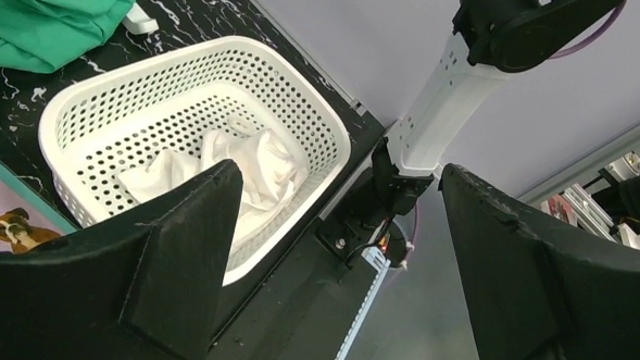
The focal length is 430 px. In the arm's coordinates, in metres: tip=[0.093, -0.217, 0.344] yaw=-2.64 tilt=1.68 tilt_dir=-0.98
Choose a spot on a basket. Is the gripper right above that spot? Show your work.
Basket: at (121, 98)
Going straight down, the gripper lands: below the image
Gap right in the image ≈ -0.095 m
Gap up in the image ≈ 0.259 m
Image right, in the arm's axes = (cos(yaw), sin(yaw)) = (cos(-2.64), sin(-2.64)) = (-0.877, -0.481)
Image up, in the arm's axes = (-sin(yaw), cos(yaw)) = (0.481, -0.877)
Move = gap right × image right + gap up × image up = -0.095 × (-0.877, -0.481) + 0.259 × (0.481, -0.877) = (0.208, -0.181) m
New position = tip + move = (0.093, -0.217) + (0.208, -0.181) = (0.301, -0.398) m
Distance to move = √(0.208² + (-0.181)²) = 0.276 m
Lined up (within 0.02 m)? 0.276 ≥ 0.02, so no
